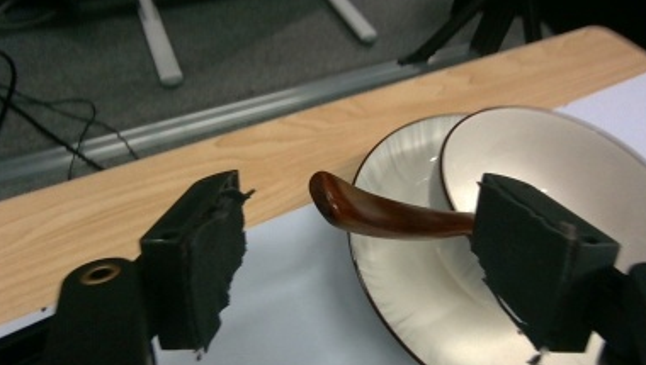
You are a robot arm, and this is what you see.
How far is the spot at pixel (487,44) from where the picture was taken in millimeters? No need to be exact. Around 1385 mm
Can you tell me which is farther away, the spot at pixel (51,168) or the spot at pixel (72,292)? The spot at pixel (51,168)
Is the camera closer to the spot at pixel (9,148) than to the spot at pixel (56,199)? No
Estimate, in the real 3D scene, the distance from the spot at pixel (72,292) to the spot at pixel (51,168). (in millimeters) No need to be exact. Around 1148 mm
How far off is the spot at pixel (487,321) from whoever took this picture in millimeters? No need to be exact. Around 192 mm
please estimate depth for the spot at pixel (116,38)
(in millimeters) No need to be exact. Around 1326 mm
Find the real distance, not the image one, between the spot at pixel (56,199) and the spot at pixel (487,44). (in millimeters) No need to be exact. Around 1488 mm
